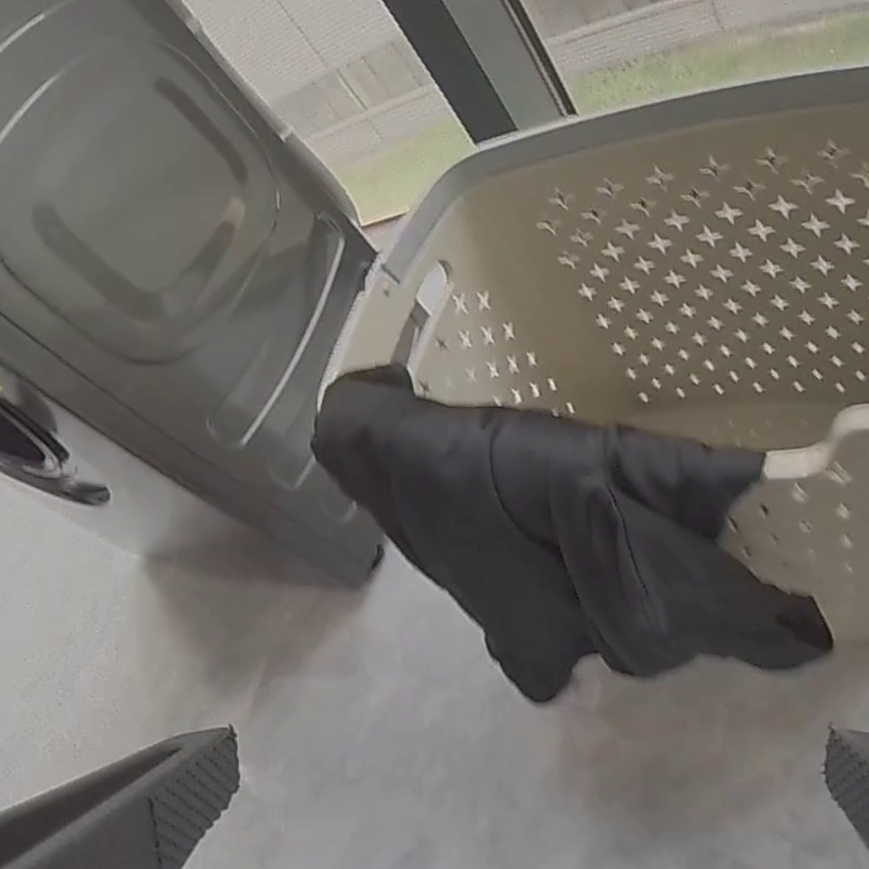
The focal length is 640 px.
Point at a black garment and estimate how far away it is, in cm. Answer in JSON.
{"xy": [574, 537], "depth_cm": 30.0}
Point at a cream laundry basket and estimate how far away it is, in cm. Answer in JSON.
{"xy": [803, 270], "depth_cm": 46.4}
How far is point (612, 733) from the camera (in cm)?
52.7
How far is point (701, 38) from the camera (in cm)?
71.8
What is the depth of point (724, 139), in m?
0.395
